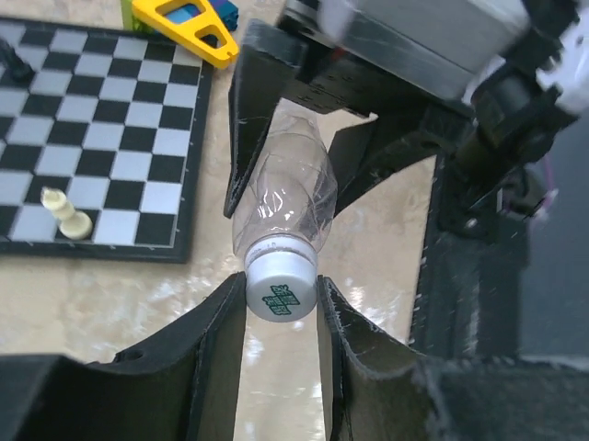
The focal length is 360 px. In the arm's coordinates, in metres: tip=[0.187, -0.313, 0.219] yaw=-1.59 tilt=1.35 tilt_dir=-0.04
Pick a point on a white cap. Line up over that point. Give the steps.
White cap: pixel (281, 262)
Where the gripper would land: (280, 282)
Error right in the picture: about -0.001 m
Error up in the picture: about 0.004 m
Picture right, in the arm's axes = (cos(yaw), sin(yaw)) = (cos(-1.59), sin(-1.59)) = (-0.019, -1.000)
Picture up, in the arm's axes = (-sin(yaw), cos(yaw)) = (1.000, -0.019)
Move = error right * picture right + error up * picture up = -0.001 * (-0.019, -1.000) + 0.004 * (1.000, -0.019) = (0.004, 0.001) m
New position = tip + move = (0.187, -0.313) + (0.004, 0.001) = (0.191, -0.312) m
Length of the move = sqrt(0.004^2 + 0.001^2) = 0.004 m
Lined up before moving (within 0.02 m)? 0.004 < 0.02, so yes
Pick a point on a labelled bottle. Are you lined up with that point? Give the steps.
Labelled bottle: pixel (282, 216)
Where the gripper would land: (280, 282)
Error right in the picture: about 0.000 m
Error up in the picture: about 0.030 m
Picture right, in the arm's axes = (cos(yaw), sin(yaw)) = (cos(-1.59), sin(-1.59)) = (-0.019, -1.000)
Picture up, in the arm's axes = (-sin(yaw), cos(yaw)) = (1.000, -0.019)
Move = error right * picture right + error up * picture up = 0.000 * (-0.019, -1.000) + 0.030 * (1.000, -0.019) = (0.030, -0.001) m
New position = tip + move = (0.187, -0.313) + (0.030, -0.001) = (0.217, -0.314) m
Length of the move = sqrt(0.030^2 + (-0.001)^2) = 0.030 m
Lined up (within 0.02 m)? 0.030 >= 0.02, so no
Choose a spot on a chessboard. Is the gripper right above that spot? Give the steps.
Chessboard: pixel (105, 126)
Where the gripper would land: (280, 282)
Error right in the picture: about -0.184 m
Error up in the picture: about 0.233 m
Picture right, in the arm's axes = (cos(yaw), sin(yaw)) = (cos(-1.59), sin(-1.59)) = (-0.019, -1.000)
Picture up, in the arm's axes = (-sin(yaw), cos(yaw)) = (1.000, -0.019)
Move = error right * picture right + error up * picture up = -0.184 * (-0.019, -1.000) + 0.233 * (1.000, -0.019) = (0.236, 0.180) m
New position = tip + move = (0.187, -0.313) + (0.236, 0.180) = (0.423, -0.133) m
Length of the move = sqrt(0.236^2 + 0.180^2) = 0.297 m
Lined up (within 0.02 m)? 0.297 >= 0.02, so no
